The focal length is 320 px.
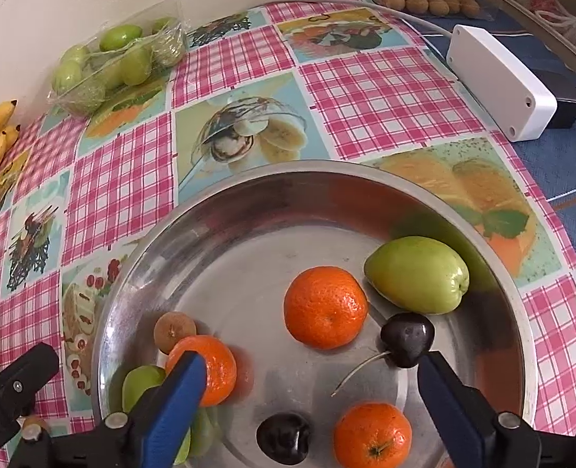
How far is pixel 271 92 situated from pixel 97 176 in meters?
0.176

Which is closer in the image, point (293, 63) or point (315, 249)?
point (315, 249)

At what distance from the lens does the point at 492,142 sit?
199mm

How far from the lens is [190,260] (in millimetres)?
188

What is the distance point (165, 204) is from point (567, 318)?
284mm

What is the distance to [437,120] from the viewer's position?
216mm

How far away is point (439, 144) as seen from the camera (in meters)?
0.204

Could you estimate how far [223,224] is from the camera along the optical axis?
0.189 meters

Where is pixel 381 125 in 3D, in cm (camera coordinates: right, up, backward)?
(6.7, 8.1, -22.1)

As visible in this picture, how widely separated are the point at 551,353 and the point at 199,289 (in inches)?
8.48

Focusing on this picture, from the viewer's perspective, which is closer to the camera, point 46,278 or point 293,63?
point 46,278

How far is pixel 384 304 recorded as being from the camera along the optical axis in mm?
163

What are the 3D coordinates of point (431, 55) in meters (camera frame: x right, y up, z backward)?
(0.133, 0.178, -0.254)

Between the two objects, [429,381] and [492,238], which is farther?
[492,238]

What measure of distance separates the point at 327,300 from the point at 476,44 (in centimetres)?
23.8

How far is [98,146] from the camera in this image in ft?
0.924

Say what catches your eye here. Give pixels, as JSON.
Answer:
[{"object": "green fruit", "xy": [144, 385]}]

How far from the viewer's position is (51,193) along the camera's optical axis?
0.273 metres
